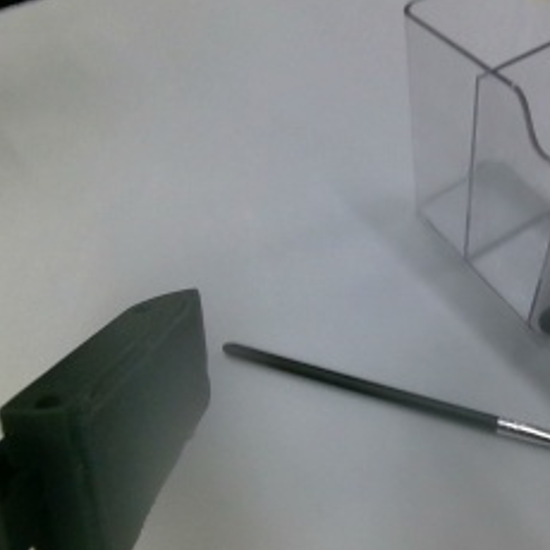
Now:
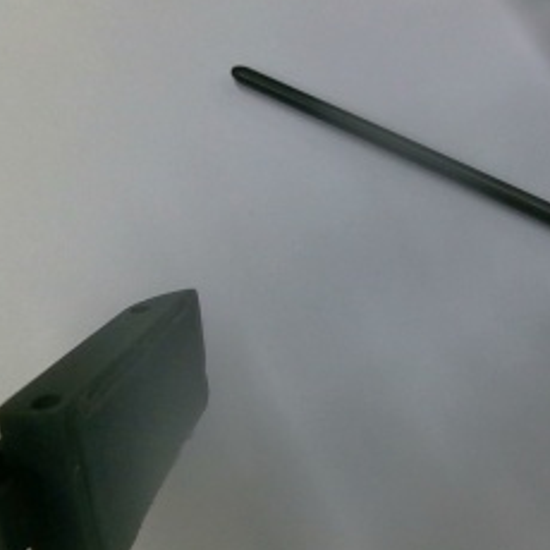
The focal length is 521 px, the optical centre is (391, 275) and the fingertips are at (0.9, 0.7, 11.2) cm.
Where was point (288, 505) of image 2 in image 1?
out of view
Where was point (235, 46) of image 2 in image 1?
[225, 329]
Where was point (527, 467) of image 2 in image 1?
out of view
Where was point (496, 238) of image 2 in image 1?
[441, 444]
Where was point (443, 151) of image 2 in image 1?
[390, 385]
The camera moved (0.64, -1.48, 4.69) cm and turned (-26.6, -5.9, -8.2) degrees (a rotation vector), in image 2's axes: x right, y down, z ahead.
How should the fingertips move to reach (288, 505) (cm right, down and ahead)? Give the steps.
Same point in image 1: out of view, so can't triangulate
Depth by eye ~ 14.4 cm
Right of the camera = (x - centre x) * depth / focal length = (288 - 391) * 14.4 / 521 = -2.8 cm
Down from the camera = (y - centre y) * depth / focal length = (505 - 275) * 14.4 / 521 = 6.4 cm
Offset = (right, down, depth) - fingertips = (-2.8, 6.4, 14.4) - (0.9, 0.7, 11.2) = (-3.7, 5.7, 3.2) cm
If I closed now, would that point be between the fingertips? no
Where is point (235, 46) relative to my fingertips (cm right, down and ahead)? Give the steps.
Same point in image 1: (225, 329)
Lens distortion: small
Corrected for the turn = (225, 329) rotated by (26.6, 5.9, 8.2) degrees = (285, 59)
Shift in x = 285 - 235 = 50 px
Pixels from centre = 285 - 391 = -106 px
Depth = (focal length * move right - pixels from centre * move ahead) / shift = (521 * 0.64 - (-106) * 4.69) / 50 = (333.44 - (-497.14)) / 50 = 830.58 / 50 = 16.6 cm
Right of the camera = (x - centre x) * depth / focal length = (235 - 391) * 16.6 / 521 = -5.0 cm
Down from the camera = (y - centre y) * depth / focal length = (46 - 275) * 16.6 / 521 = -7.3 cm
Offset = (right, down, depth) - fingertips = (-5.0, -7.3, 16.6) - (0.9, 0.7, 11.2) = (-5.9, -8.0, 5.4) cm
If I closed now, would that point be between the fingertips? no
